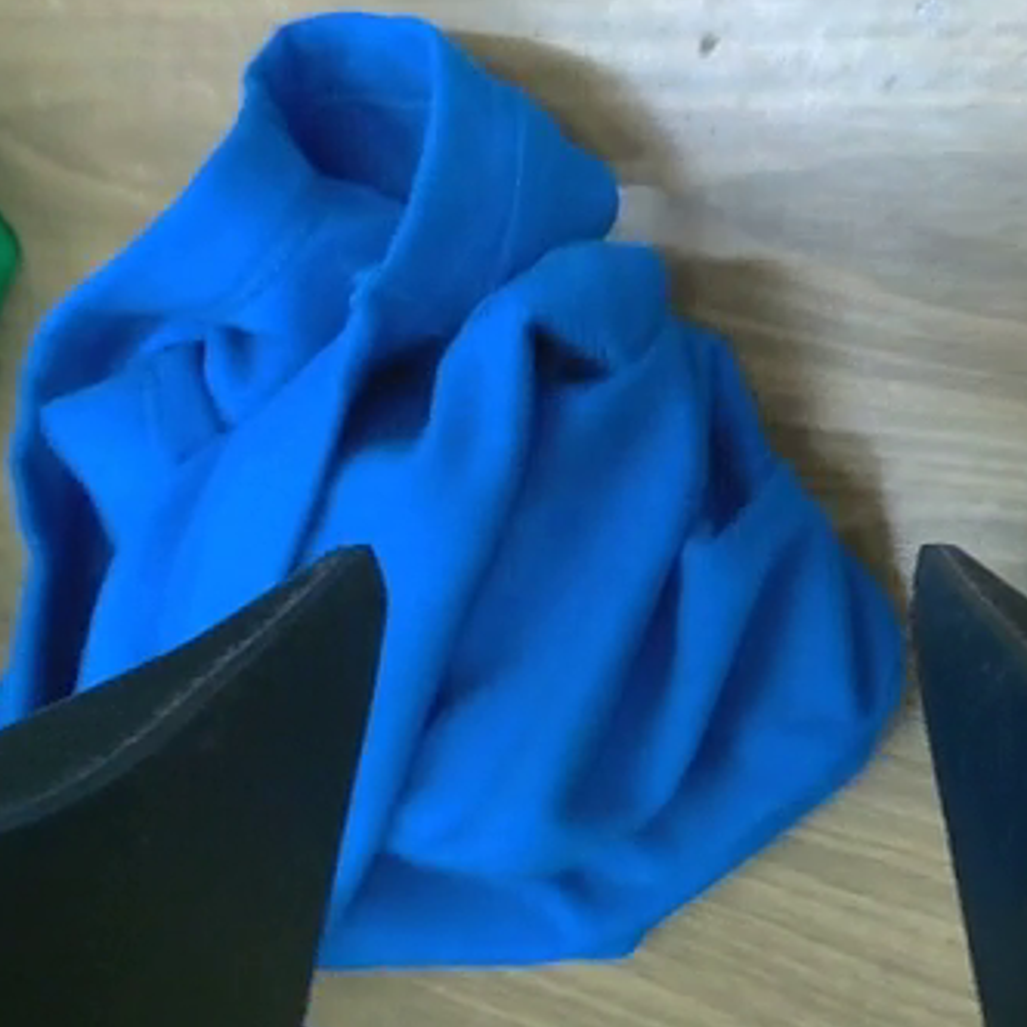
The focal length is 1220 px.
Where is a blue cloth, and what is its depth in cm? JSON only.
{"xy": [378, 338], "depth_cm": 21.7}
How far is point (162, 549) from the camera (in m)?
0.238
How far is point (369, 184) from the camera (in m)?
0.258
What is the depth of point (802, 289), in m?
0.247
